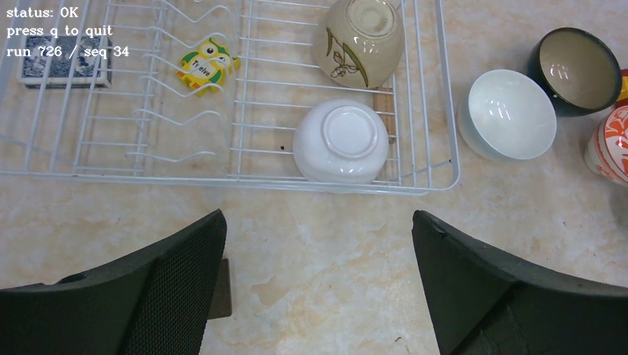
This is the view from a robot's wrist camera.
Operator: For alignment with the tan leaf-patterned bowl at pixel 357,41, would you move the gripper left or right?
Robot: right
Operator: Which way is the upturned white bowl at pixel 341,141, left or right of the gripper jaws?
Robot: right
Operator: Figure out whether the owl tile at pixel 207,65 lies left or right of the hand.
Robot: left
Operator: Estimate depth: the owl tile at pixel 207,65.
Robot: 39.3 cm
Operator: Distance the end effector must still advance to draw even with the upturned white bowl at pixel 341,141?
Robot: 16.1 cm
